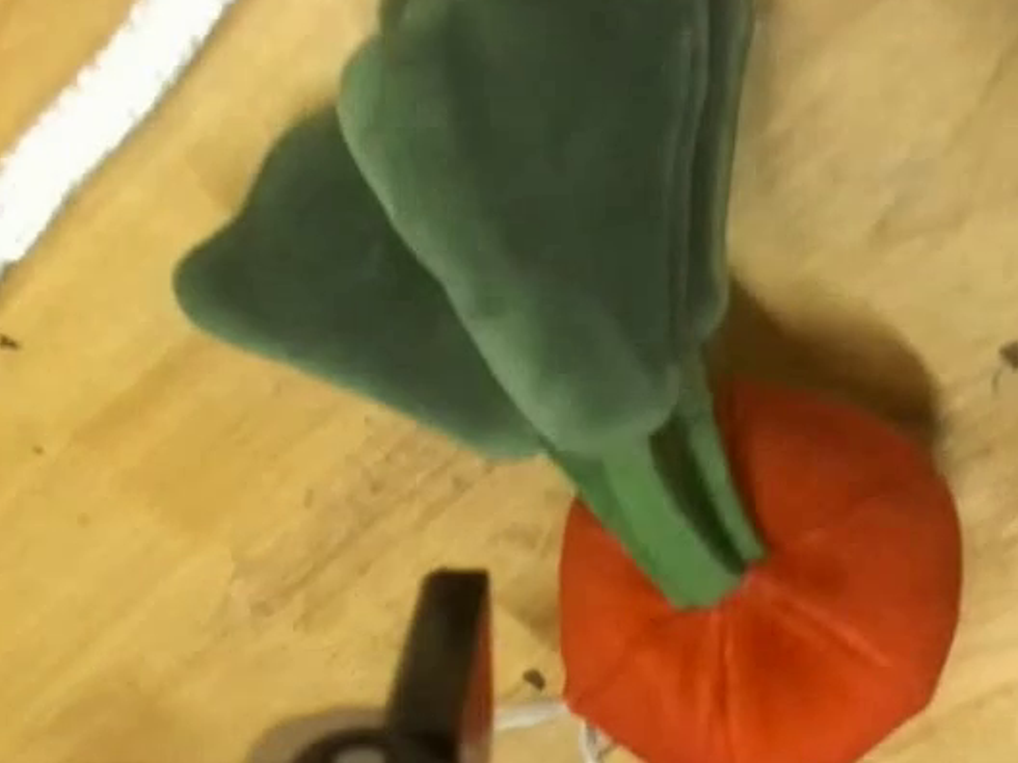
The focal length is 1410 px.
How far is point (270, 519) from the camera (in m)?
0.327
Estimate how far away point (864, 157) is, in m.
0.266
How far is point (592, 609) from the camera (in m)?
0.270
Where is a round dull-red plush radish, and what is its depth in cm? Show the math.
Pixel: (750, 692)
Endpoints: (596, 724), (934, 469)
Size in pixels = sqrt((934 - 596)**2 + (724 - 469)**2) = 423 px
True size ~ 8.2 cm
Depth = focal length * true size / size in pixels = 1410 * 8.2 / 423 = 27.3 cm
